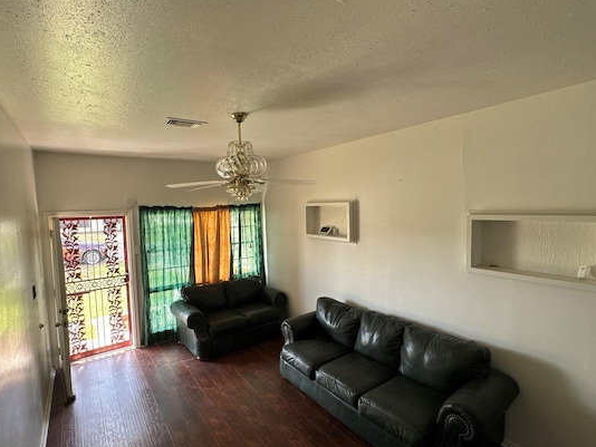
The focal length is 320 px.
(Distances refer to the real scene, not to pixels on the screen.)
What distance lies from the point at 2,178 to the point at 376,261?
3308 millimetres

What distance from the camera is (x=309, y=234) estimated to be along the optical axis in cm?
439

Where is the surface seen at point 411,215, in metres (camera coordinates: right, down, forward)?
(1.12, -0.08, 3.23)

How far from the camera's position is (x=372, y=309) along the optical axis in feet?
12.2

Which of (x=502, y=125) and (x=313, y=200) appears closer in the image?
(x=502, y=125)

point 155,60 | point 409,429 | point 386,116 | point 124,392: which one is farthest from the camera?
point 124,392

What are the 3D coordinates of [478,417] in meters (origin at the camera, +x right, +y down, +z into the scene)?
(1.16, 1.25, 2.10)

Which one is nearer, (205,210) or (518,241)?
(518,241)

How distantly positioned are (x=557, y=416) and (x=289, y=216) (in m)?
3.52

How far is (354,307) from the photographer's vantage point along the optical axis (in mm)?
3825

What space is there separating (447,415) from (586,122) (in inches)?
84.0

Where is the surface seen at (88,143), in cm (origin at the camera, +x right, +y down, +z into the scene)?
(-225, -86, 329)

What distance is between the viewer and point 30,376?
2.25 metres

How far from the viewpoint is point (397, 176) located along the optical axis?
333 centimetres

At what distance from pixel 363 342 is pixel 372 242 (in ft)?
3.56

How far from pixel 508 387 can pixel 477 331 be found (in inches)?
17.9

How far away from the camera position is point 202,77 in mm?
1748

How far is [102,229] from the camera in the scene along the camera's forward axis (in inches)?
165

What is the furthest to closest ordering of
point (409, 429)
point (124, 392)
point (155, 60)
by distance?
1. point (124, 392)
2. point (409, 429)
3. point (155, 60)

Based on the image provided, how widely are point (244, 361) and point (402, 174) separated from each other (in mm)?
2965

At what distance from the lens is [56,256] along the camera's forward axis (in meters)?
3.08

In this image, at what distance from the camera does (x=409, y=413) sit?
2.38 meters

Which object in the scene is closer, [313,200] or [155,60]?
[155,60]
